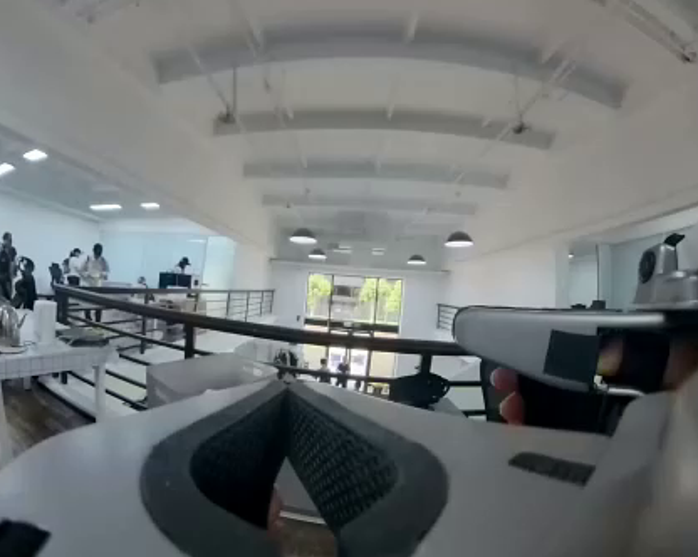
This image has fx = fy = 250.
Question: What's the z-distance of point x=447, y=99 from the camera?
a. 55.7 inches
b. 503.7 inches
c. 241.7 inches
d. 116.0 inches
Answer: d

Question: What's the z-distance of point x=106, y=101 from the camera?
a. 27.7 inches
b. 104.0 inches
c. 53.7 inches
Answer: c

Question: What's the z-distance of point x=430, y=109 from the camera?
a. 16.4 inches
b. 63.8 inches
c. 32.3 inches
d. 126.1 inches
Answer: d

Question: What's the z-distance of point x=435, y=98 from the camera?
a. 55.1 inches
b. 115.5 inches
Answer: b

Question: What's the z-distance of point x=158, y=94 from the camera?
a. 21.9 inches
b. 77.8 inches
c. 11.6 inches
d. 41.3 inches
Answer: b

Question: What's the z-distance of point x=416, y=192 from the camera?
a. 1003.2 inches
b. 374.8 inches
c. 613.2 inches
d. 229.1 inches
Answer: d

